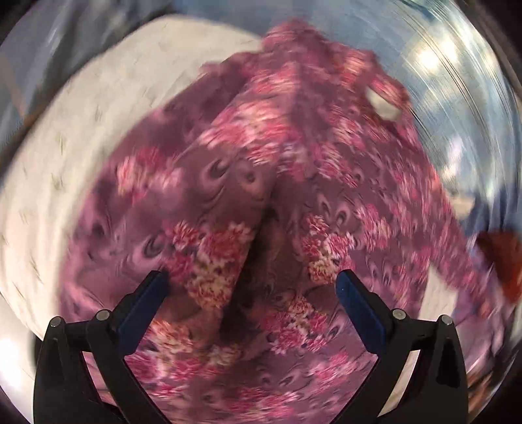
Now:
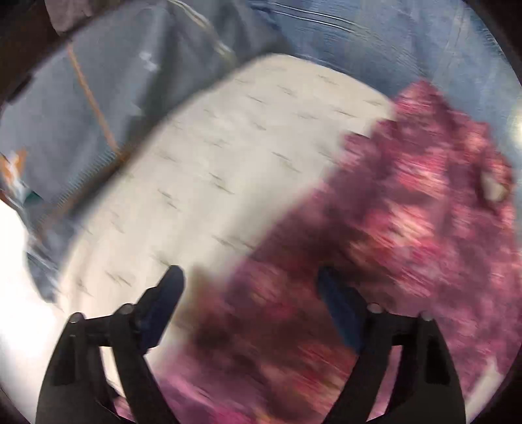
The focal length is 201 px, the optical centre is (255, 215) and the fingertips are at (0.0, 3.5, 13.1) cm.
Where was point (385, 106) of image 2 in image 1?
[255, 43]
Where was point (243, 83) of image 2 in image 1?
[127, 45]
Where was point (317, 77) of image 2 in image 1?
[196, 30]
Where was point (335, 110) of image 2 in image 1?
[206, 51]
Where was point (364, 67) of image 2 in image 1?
[244, 17]
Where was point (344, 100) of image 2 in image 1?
[214, 43]
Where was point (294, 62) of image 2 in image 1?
[177, 22]
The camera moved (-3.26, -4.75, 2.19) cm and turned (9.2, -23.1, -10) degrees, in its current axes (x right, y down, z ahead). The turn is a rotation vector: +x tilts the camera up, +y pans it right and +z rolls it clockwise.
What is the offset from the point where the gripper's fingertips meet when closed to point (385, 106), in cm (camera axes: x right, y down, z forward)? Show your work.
In image 1: (255, 43)
Lens distortion: too large to triangulate
Depth by eye ~ 16.3 cm
Right of the camera ~ 14.4 cm
Down from the camera ~ -12.1 cm
From the fingertips = (right, down, depth) - fingertips = (14.4, -12.1, 16.3) - (0.0, 3.5, 13.1) = (14.4, -15.6, 3.2) cm
Between the fingers? no
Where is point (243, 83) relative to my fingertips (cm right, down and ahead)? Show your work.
In image 1: (127, 45)
Lens distortion: too large to triangulate
Depth by eye ~ 18.3 cm
Right of the camera ~ -1.3 cm
Down from the camera ~ -14.2 cm
From the fingertips = (right, down, depth) - fingertips = (-1.3, -14.2, 18.3) - (0.0, 3.5, 13.1) = (-1.3, -17.7, 5.2) cm
Between the fingers? no
